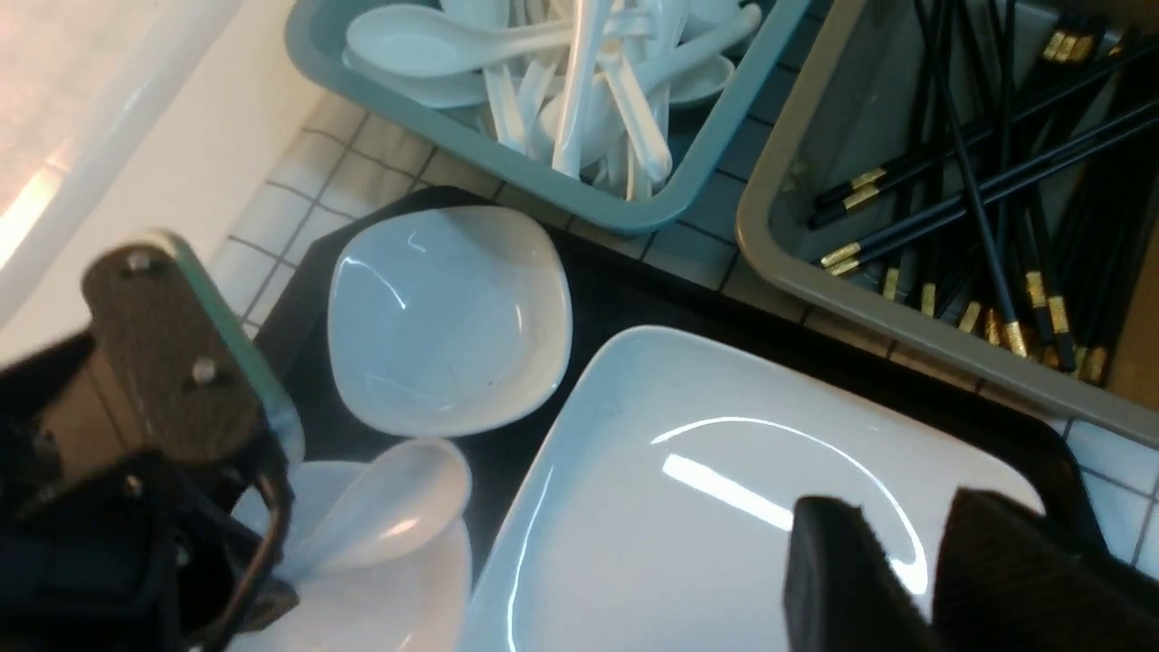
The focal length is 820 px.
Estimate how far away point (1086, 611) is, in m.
0.082
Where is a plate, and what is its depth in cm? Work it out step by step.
Position in the image: (724, 506)
Edges: (521, 489), (1036, 489)
Span in the image = 1036 - 521 = 515 px
Actual span: about 24.4 cm
Depth = focal length * actual span / span in the image = 820 * 24.4 / 515 = 38.9 cm
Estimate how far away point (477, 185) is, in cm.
47.9
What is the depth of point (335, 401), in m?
0.438
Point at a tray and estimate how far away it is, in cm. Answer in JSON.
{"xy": [615, 282], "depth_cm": 45.1}
